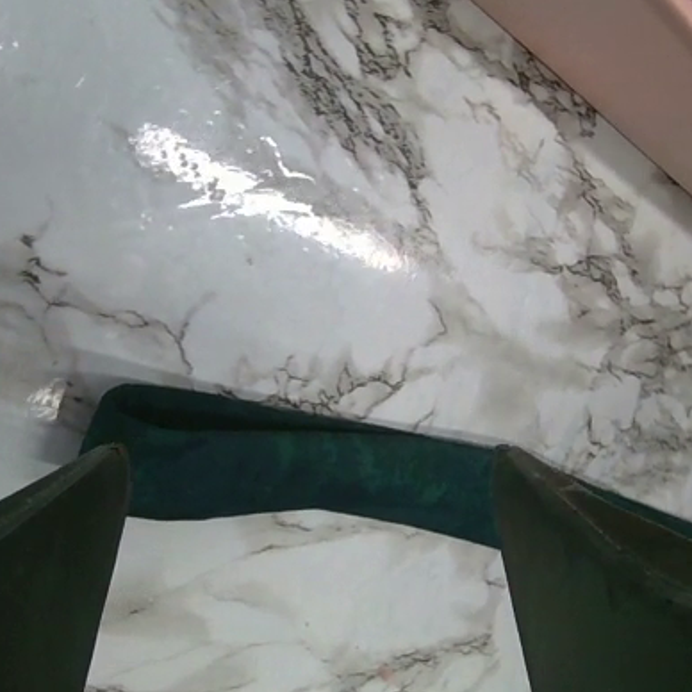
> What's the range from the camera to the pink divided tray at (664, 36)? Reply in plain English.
Its depth is about 19 cm.
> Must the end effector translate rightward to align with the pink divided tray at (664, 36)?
yep
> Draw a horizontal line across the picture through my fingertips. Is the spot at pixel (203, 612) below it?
Yep.
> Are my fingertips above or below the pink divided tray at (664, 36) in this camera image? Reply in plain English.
In the camera image, the fingertips are below the pink divided tray at (664, 36).
